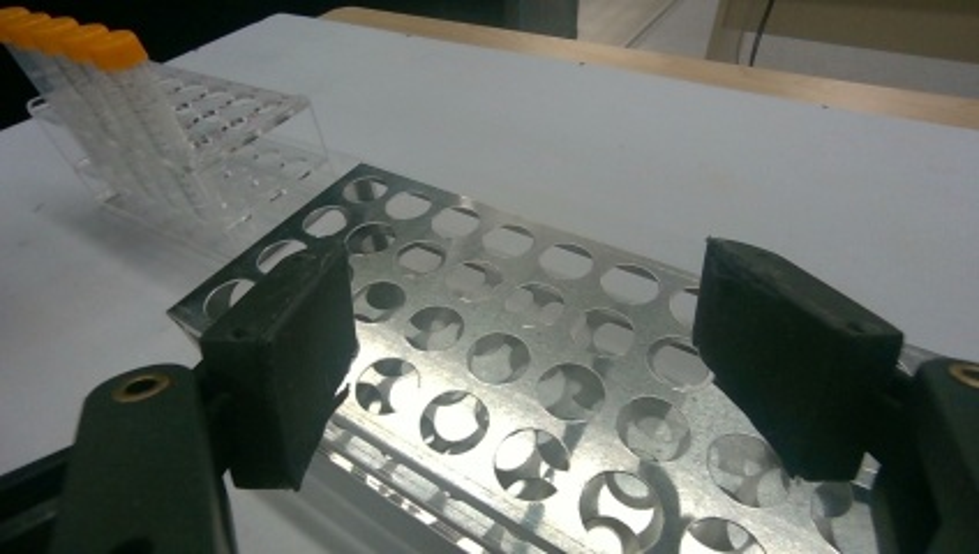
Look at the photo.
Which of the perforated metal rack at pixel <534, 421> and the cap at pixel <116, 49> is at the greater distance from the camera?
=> the cap
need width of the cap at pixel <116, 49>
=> 2.2 centimeters
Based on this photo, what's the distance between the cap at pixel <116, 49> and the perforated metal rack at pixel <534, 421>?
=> 24.6 centimeters
